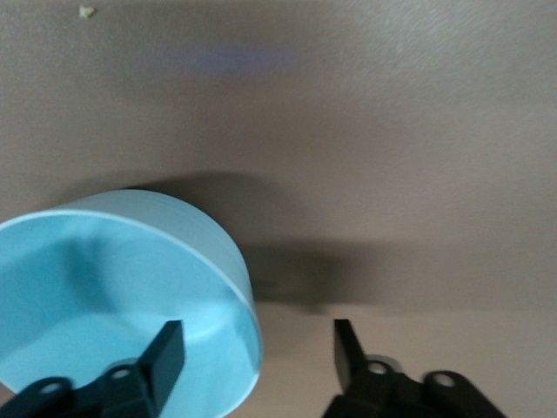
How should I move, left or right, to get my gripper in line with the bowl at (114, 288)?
Left, no doubt.
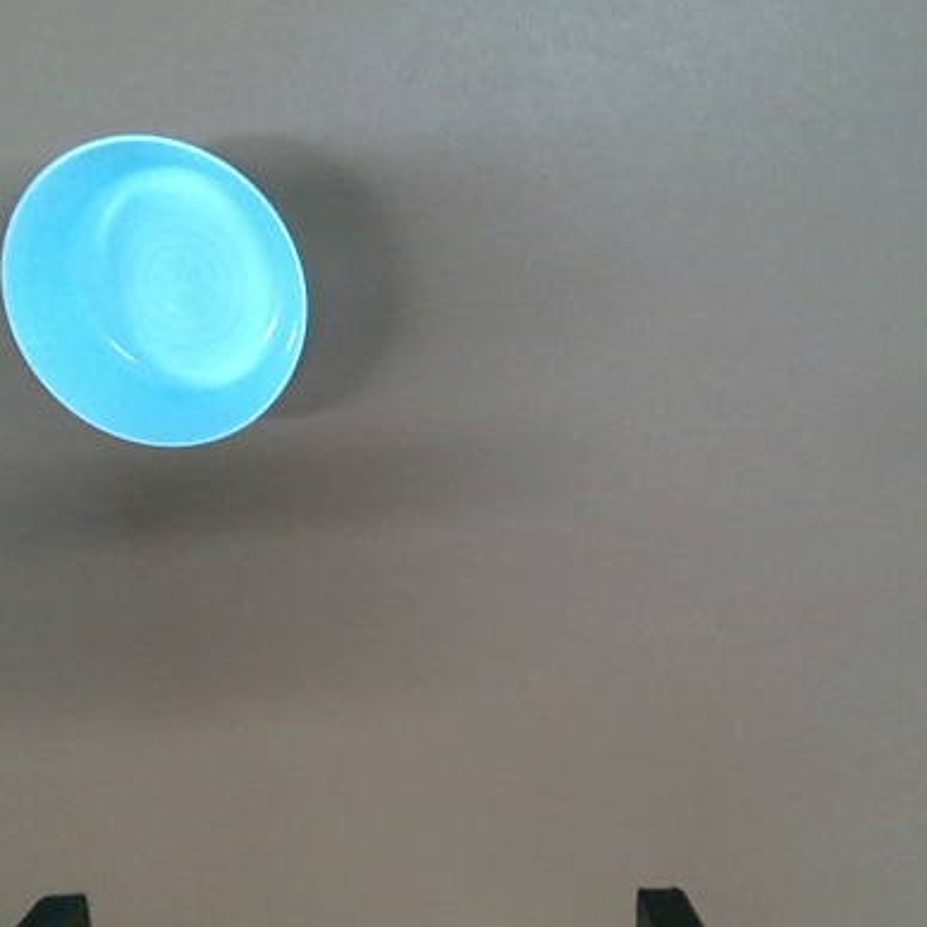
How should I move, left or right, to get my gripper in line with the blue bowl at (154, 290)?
Left, no doubt.
